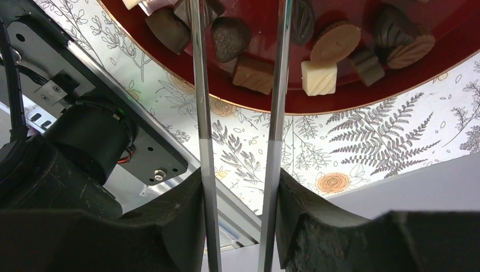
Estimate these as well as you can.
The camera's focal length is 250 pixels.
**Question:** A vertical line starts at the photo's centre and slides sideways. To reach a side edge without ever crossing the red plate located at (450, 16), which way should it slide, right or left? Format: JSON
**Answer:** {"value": "left"}

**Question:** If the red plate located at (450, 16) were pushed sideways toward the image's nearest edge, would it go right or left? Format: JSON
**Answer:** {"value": "right"}

